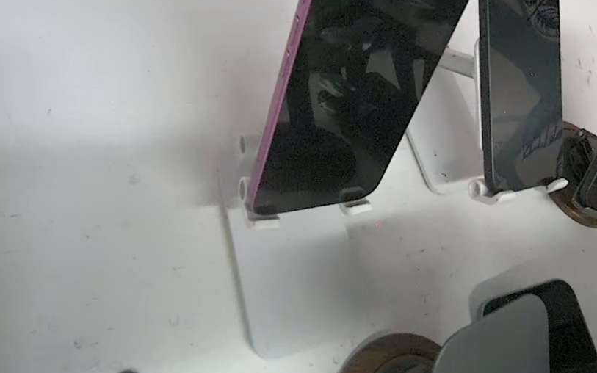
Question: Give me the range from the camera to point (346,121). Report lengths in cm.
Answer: 21.7 cm

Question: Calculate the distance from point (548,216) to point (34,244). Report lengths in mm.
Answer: 335 mm

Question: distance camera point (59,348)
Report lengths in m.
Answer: 0.241 m

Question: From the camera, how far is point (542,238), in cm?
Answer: 36.1 cm

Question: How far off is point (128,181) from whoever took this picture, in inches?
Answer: 10.9 in

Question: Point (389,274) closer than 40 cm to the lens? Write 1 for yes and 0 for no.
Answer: 1

